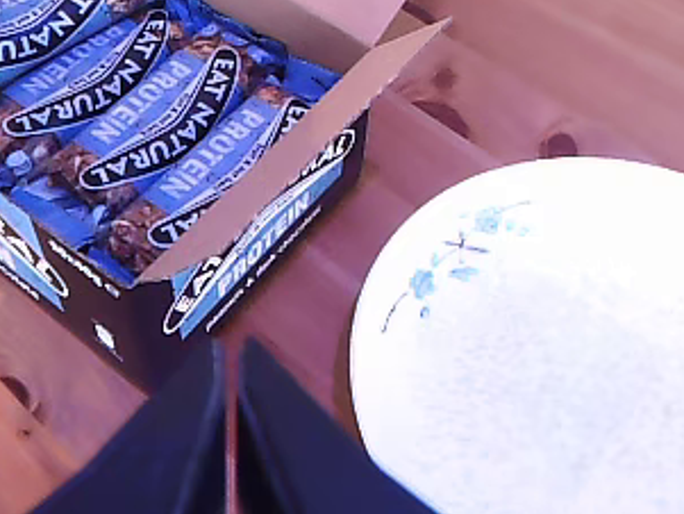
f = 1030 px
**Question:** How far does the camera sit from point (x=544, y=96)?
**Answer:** 0.508m

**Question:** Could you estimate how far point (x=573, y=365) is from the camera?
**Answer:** 0.425m

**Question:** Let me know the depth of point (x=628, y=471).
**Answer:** 0.403m

